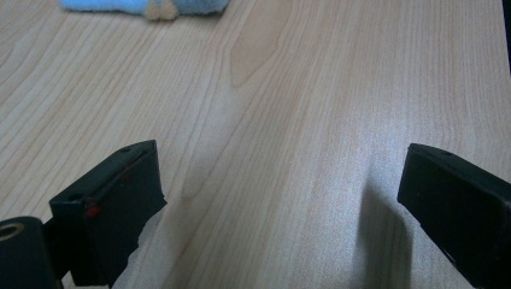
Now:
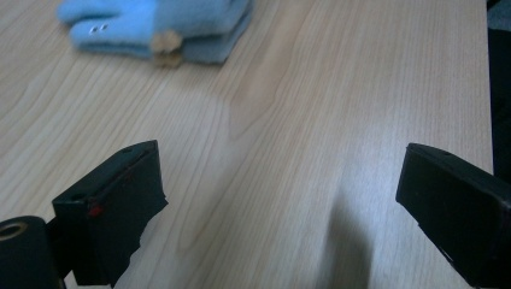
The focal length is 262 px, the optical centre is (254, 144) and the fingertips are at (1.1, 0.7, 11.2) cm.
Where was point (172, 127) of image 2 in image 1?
[171, 77]
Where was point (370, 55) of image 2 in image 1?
[375, 1]
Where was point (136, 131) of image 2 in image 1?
[133, 84]
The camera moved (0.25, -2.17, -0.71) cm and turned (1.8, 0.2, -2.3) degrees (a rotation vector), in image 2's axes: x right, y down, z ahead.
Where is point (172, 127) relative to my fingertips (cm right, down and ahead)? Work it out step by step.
In image 1: (171, 77)
Lens distortion: small
With the camera's turn undone = (171, 77) rotated by (-1.8, -0.2, 2.3) degrees = (173, 82)
Disparity in y = 82 - 127 = -45 px
Pixels from centre = 82 - 144 = -62 px
Depth = (focal length · move down - pixels from centre · move ahead) / disparity = (262 · (-2.17) - (-62) · (-0.71)) / (-45) = (-568.54 - 44.02) / (-45) = -612.56 / (-45) = 13.6 cm
Right of the camera = (x - centre x) · depth / focal length = (172 - 254) · 13.6 / 262 = -4.3 cm
Down from the camera = (y - centre y) · depth / focal length = (127 - 144) · 13.6 / 262 = -0.9 cm
From the fingertips = (right, down, depth) - fingertips = (-4.3, -0.9, 13.6) - (1.1, 0.7, 11.2) = (-5.4, -1.6, 2.4) cm
Would closing now pinch that exact spot? no
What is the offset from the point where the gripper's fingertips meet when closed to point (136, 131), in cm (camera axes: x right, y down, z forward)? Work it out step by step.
In image 1: (133, 84)
Lens distortion: small
With the camera's turn undone = (133, 84) rotated by (-1.8, -0.2, 2.3) degrees = (135, 88)
Disparity in y = 88 - 131 = -43 px
Pixels from centre = 88 - 144 = -56 px
Depth = (focal length · move down - pixels from centre · move ahead) / disparity = (262 · (-2.17) - (-56) · (-0.71)) / (-43) = (-568.54 - 39.76) / (-43) = -608.3 / (-43) = 14.1 cm
Right of the camera = (x - centre x) · depth / focal length = (136 - 254) · 14.1 / 262 = -6.4 cm
Down from the camera = (y - centre y) · depth / focal length = (131 - 144) · 14.1 / 262 = -0.7 cm
From the fingertips = (right, down, depth) - fingertips = (-6.4, -0.7, 14.1) - (1.1, 0.7, 11.2) = (-7.5, -1.4, 2.9) cm
Would closing now pinch that exact spot? no
